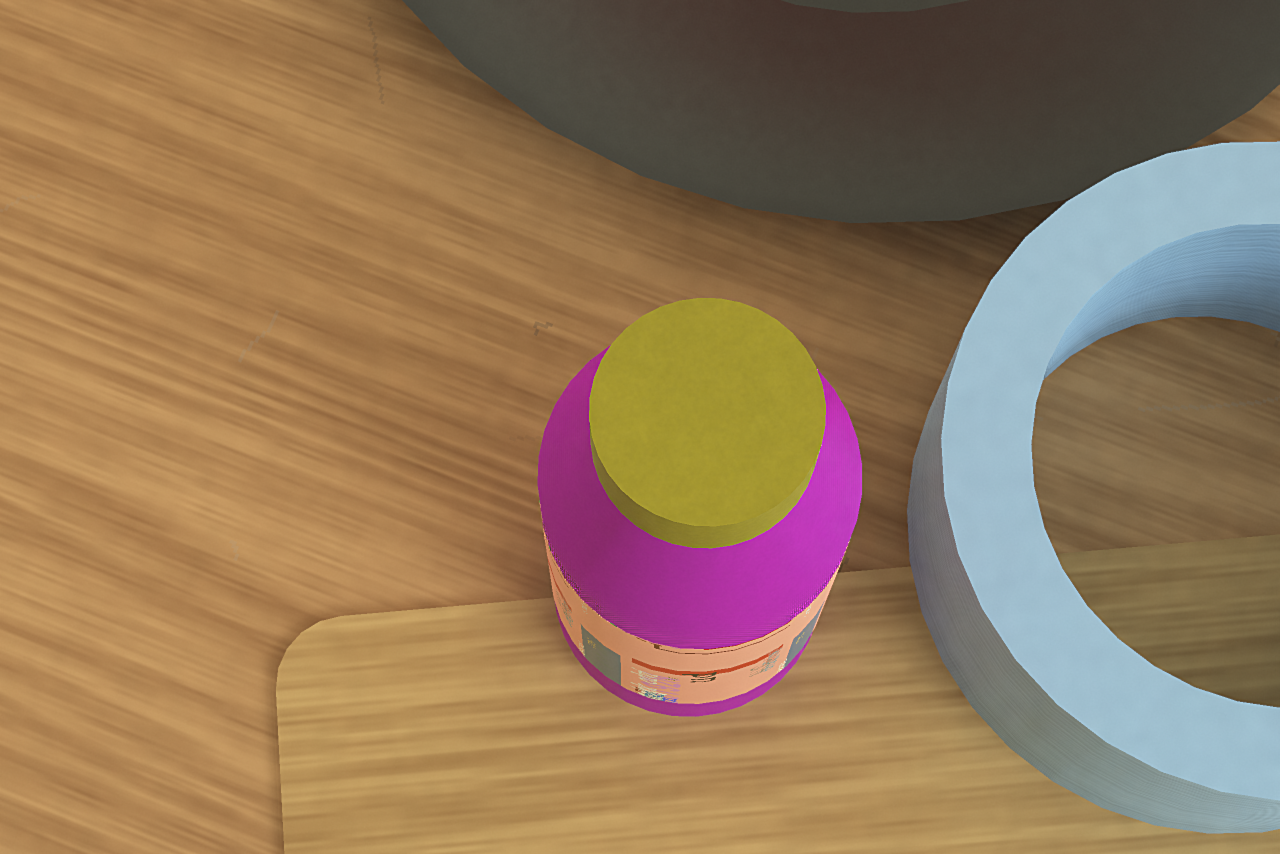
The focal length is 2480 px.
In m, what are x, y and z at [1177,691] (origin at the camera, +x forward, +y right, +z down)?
(0.368, 0.080, 0.039)

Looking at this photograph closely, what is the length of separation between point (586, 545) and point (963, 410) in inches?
2.88

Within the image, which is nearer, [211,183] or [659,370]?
[659,370]

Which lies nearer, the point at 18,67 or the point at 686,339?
the point at 686,339

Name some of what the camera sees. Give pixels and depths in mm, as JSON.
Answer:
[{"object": "bottle", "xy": [696, 506], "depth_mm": 311}]

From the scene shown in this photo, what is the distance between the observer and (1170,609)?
0.420 meters

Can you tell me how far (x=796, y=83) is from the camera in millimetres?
435

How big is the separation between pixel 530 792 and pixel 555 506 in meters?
0.087

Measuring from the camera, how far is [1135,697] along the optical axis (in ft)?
1.207

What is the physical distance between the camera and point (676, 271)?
437mm

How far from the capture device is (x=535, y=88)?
1.400 ft

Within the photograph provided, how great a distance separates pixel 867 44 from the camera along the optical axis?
0.441m

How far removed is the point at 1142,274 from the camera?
399 millimetres

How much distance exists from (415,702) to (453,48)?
11.2cm

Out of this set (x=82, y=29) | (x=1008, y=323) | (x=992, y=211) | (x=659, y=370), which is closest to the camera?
(x=659, y=370)

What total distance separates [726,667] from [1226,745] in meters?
0.075

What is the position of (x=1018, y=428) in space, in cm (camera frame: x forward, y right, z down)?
(37.9, 5.8, 0.0)

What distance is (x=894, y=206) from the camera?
0.421m
